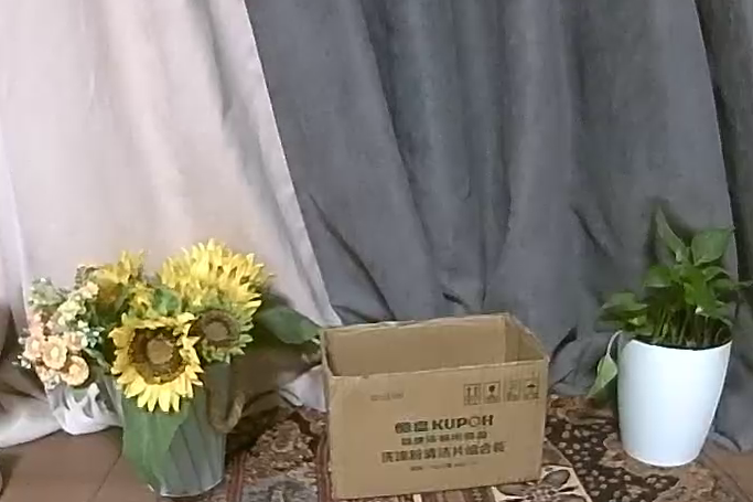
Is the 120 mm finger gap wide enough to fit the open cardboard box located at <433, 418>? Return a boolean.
false
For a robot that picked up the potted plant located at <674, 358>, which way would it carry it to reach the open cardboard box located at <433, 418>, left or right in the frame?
left
